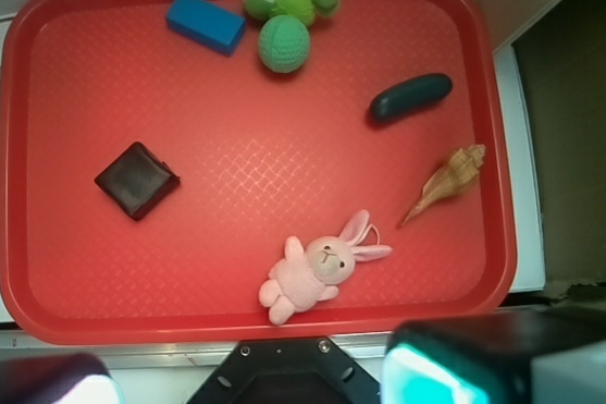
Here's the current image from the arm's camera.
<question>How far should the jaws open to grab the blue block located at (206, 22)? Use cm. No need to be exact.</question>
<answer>Looks like 3 centimetres.</answer>
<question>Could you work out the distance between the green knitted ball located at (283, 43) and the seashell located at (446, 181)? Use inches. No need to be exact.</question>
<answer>I'd say 6 inches.</answer>
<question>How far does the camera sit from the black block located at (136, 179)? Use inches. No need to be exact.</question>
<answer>Maybe 10 inches.</answer>
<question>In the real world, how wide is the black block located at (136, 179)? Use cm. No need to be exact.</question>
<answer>4 centimetres wide.</answer>
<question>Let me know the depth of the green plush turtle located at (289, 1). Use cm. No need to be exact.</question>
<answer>Approximately 26 centimetres.</answer>
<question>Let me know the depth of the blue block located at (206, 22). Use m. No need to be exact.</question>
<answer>Depth: 0.28 metres.</answer>
